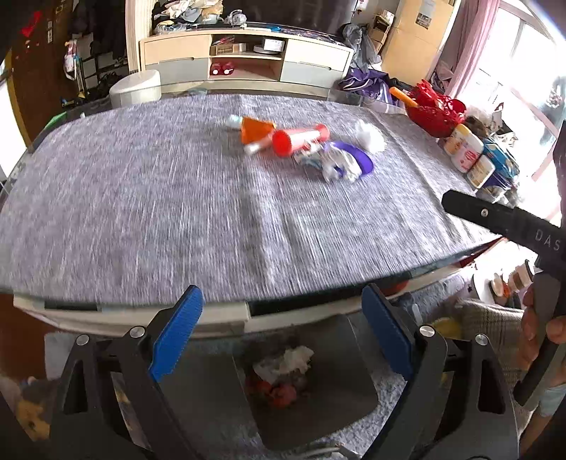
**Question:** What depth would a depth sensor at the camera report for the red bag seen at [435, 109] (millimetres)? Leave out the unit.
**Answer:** 410

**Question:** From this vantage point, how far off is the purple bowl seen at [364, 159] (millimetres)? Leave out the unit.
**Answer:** 290

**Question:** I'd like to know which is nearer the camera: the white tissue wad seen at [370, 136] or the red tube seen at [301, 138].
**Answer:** red tube

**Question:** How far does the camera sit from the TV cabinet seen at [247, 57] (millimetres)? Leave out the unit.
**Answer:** 1121

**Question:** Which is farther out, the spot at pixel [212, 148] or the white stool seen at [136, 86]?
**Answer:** white stool seen at [136, 86]

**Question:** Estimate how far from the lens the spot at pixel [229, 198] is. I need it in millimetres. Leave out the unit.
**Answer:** 221

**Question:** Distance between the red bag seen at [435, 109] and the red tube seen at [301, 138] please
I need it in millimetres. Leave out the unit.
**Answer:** 450

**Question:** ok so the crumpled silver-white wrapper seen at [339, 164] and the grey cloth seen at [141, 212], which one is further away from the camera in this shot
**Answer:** crumpled silver-white wrapper

